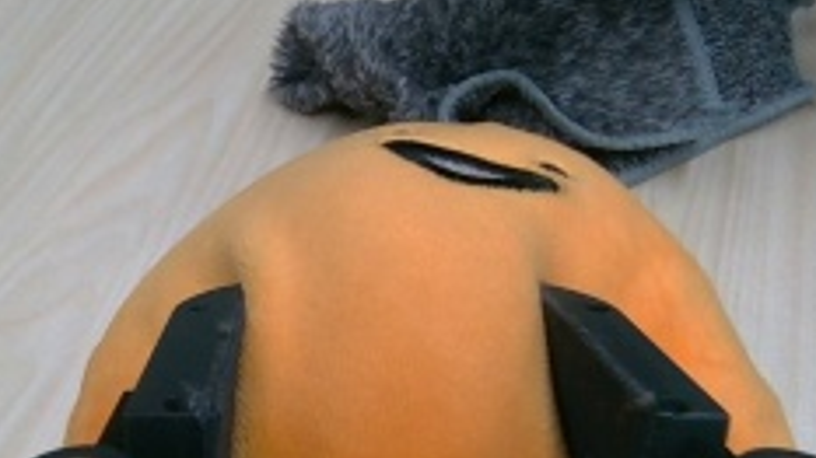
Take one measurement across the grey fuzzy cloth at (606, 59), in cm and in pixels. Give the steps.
Real size ~ 18.2 cm
Endpoints: (274, 76), (788, 51)
Size in the image = sqrt((788 - 274)**2 + (76 - 51)**2) = 515 px
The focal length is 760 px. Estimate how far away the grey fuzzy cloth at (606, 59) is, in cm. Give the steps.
Depth = focal length * real size / size in the image = 760 * 18.2 / 515 = 26.9 cm
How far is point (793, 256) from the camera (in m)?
0.231
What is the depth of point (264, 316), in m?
0.095
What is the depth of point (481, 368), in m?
0.090
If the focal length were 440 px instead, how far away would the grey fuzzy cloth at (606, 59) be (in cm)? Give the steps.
Depth = focal length * real size / size in the image = 440 * 18.2 / 515 = 15.5 cm
